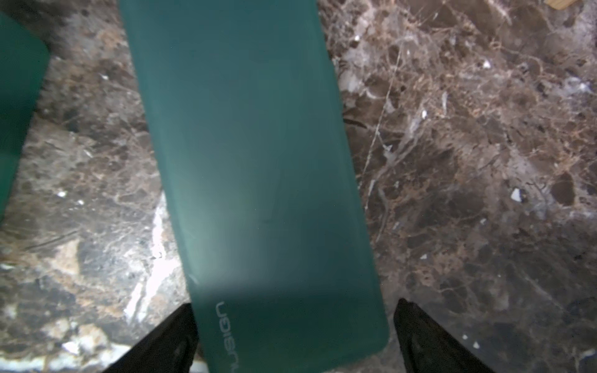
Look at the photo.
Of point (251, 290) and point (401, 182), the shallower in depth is point (251, 290).
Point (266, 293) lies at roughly 80mm from the camera.
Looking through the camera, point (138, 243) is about 96mm away.
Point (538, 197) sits 114mm from the camera.
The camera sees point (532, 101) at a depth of 114mm.
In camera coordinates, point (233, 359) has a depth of 78mm.
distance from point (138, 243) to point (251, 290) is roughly 60mm
